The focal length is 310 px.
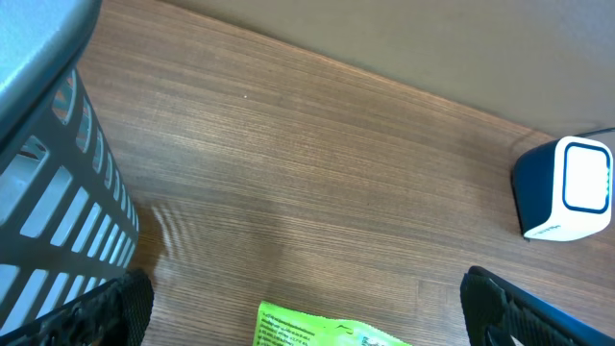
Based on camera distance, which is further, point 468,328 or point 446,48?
point 446,48

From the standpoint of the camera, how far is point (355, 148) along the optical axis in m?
0.408

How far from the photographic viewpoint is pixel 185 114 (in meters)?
0.371

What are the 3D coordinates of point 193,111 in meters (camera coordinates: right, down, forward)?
(-0.139, -0.076, 0.375)

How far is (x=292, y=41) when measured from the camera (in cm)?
44.8

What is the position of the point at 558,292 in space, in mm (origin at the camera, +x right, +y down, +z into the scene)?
(323, 153, 398)

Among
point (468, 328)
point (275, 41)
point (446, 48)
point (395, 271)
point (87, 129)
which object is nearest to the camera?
point (468, 328)

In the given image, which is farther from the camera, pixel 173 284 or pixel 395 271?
pixel 395 271

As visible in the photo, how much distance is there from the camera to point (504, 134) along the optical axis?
482 mm

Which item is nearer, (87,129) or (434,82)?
(87,129)

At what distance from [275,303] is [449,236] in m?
0.230

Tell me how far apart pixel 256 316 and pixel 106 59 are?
347 millimetres

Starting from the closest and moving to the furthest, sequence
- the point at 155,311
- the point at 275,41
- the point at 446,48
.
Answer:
the point at 155,311
the point at 446,48
the point at 275,41

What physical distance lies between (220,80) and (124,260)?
0.241 meters

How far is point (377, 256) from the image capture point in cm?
36.0

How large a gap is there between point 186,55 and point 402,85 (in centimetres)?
30.7

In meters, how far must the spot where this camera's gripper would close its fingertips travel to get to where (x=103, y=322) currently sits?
0.053

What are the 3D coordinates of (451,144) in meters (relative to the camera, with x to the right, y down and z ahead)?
(0.205, -0.043, 0.449)

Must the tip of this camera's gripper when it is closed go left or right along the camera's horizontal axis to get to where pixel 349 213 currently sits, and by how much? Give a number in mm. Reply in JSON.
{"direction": "right", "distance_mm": 49}

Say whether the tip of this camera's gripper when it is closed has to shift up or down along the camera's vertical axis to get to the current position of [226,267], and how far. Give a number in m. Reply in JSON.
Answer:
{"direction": "down", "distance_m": 0.062}

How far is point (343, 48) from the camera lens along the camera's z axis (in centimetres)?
44.0

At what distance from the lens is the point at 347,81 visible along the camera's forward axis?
448mm

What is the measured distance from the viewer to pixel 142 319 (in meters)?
0.091

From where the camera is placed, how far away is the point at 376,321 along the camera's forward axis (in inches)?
13.10

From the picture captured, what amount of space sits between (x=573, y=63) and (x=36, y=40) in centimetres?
52.0

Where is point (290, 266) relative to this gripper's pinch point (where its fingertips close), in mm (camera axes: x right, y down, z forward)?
(-18, 65, 238)

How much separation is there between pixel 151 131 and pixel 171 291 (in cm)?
17.7
